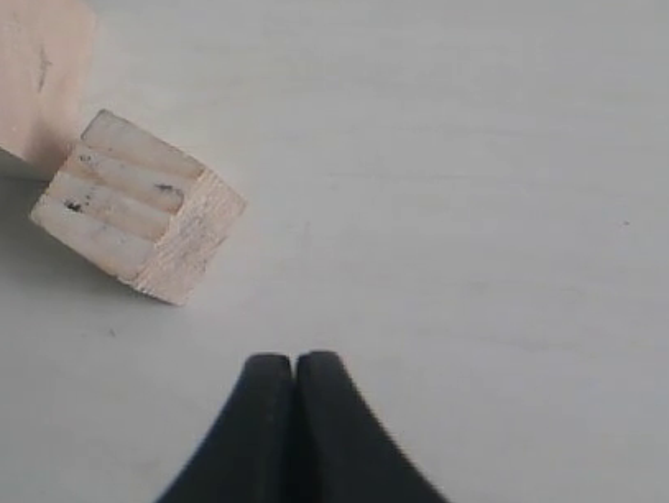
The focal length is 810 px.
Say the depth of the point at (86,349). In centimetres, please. 32.8 cm
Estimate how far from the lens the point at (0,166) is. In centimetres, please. 33.2 cm
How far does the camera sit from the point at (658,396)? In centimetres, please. 28.2 cm
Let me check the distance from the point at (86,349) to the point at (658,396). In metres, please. 0.212 m
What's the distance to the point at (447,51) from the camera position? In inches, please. 12.7 in
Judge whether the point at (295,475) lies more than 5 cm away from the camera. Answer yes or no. yes
